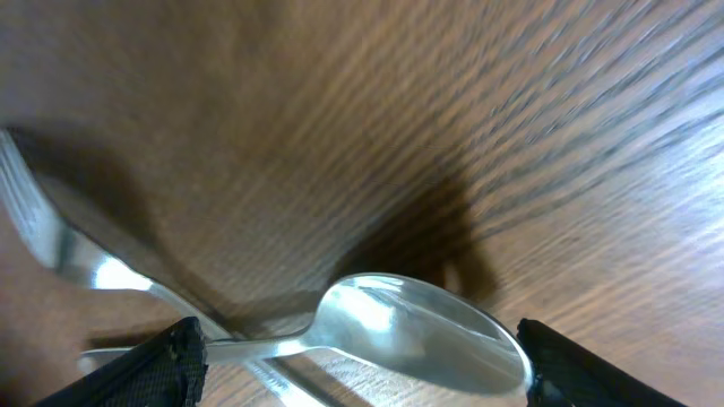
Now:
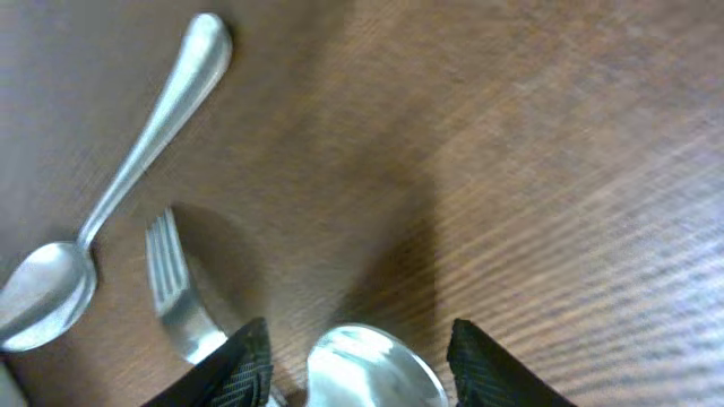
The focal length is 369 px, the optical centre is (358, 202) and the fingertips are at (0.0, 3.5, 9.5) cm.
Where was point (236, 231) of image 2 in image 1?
[96, 137]
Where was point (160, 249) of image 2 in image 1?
[1, 168]
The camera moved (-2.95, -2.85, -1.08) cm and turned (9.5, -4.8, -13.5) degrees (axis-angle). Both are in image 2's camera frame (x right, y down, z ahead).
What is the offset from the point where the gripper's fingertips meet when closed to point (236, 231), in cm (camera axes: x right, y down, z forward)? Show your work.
In image 1: (96, 137)
Lens distortion: small
Corrected for the turn = (96, 137) rotated by (-9.5, 4.8, 13.5) degrees = (159, 149)
Disparity in y = 149 - 231 = -82 px
Pixels from centre = 149 - 202 = -53 px
Depth = (focal length * move down - pixels from centre * move ahead) / disparity = (369 * (-2.85) - (-53) * (-1.08)) / (-82) = (-1051.65 - 57.24) / (-82) = -1108.89 / (-82) = 13.5 cm
Right of the camera = (x - centre x) * depth / focal length = (236 - 358) * 13.5 / 369 = -4.5 cm
Down from the camera = (y - centre y) * depth / focal length = (231 - 202) * 13.5 / 369 = 1.1 cm
Offset = (right, down, depth) - fingertips = (-4.5, 1.1, 13.5) - (0.0, 3.5, 9.5) = (-4.5, -2.4, 4.0) cm
Would closing now pinch that exact spot? no
